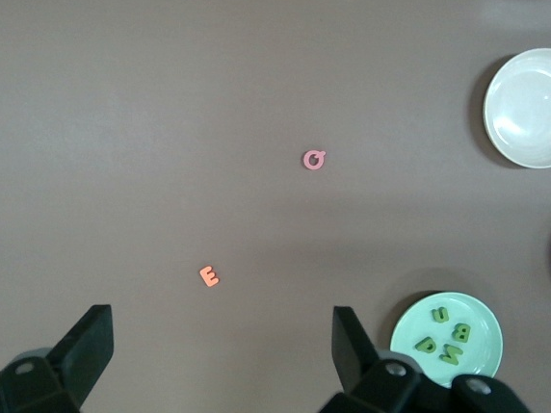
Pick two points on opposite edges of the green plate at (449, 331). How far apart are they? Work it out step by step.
Actual size ≈ 18.2 cm
Edges: (410, 307), (496, 369)
Size in the image = √((496 − 410)² + (369 − 307)²) = 106 px
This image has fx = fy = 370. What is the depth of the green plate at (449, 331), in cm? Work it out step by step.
Distance from the camera = focal length × actual size / size in the image = 370 × 18.2 / 106 = 63.5 cm
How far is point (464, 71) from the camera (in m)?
0.635
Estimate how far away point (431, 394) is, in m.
0.101
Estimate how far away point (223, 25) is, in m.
0.608
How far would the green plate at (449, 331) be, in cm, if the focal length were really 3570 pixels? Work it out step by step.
Distance from the camera = focal length × actual size / size in the image = 3570 × 18.2 / 106 = 613.0 cm
